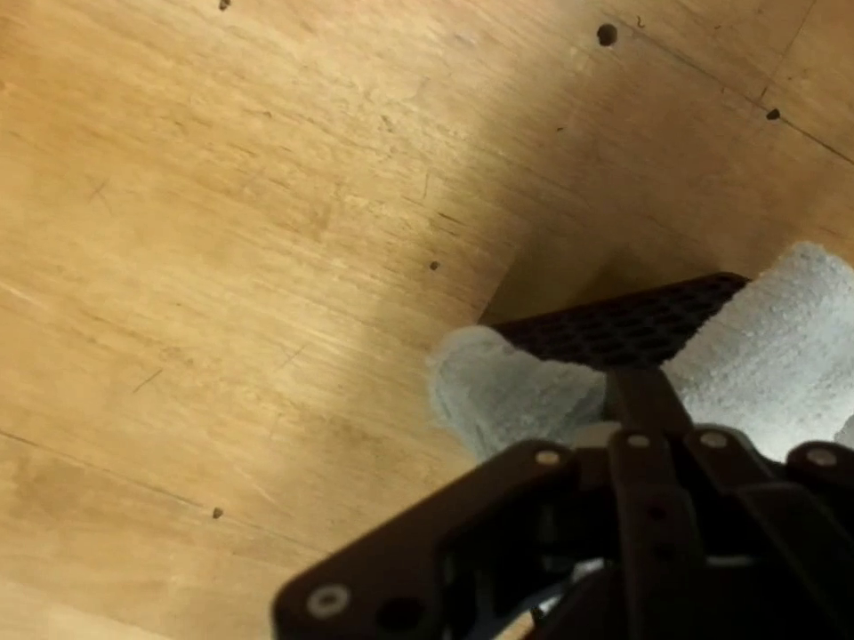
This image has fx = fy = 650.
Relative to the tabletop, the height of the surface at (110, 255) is 0.0 inches.
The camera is 12.5 inches above the tabletop.
